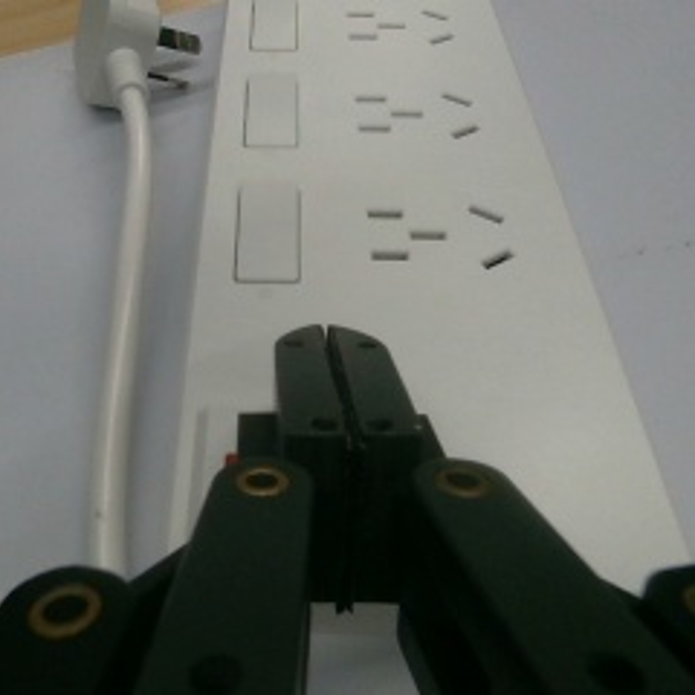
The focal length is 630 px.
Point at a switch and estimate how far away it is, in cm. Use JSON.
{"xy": [267, 236], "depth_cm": 14.0}
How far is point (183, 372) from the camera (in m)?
0.12
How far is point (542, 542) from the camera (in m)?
0.06
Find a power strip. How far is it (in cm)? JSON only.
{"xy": [386, 227], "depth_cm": 14.1}
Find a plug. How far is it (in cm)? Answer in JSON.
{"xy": [123, 33], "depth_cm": 18.5}
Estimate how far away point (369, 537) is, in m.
0.08
